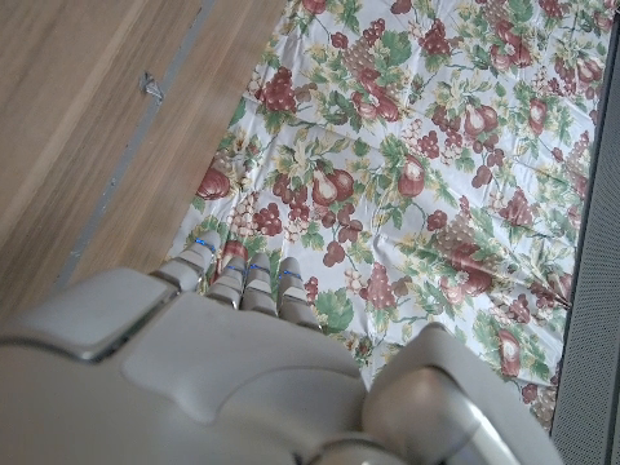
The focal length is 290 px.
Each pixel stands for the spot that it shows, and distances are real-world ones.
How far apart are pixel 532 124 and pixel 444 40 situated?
0.962 ft

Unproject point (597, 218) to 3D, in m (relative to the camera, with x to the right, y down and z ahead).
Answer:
(1.124, -0.048, 1.134)

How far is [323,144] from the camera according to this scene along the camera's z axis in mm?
585

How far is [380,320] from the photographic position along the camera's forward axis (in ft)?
1.822

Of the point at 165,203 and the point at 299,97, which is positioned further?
the point at 299,97

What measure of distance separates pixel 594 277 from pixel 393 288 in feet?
3.361

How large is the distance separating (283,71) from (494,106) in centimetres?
51.8

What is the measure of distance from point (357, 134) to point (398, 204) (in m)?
0.159

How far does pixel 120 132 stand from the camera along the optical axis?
0.760 ft

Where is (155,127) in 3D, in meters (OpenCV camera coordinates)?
(-0.151, -0.095, 0.281)

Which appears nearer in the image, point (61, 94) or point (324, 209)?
point (61, 94)

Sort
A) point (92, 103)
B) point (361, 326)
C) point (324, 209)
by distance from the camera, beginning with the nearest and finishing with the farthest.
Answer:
point (92, 103) < point (361, 326) < point (324, 209)

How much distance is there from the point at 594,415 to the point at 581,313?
318mm

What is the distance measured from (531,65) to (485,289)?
565mm

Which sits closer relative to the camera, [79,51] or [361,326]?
[79,51]

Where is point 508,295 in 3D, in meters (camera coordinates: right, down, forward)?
(0.454, 0.133, 0.658)

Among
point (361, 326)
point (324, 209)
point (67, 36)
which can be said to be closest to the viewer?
point (67, 36)

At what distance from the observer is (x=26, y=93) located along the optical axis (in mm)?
144

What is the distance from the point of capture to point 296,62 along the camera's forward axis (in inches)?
23.21

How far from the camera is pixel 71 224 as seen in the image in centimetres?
21.7

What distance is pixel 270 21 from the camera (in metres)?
0.543

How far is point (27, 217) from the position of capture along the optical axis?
6.87 inches

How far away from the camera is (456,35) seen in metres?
0.716
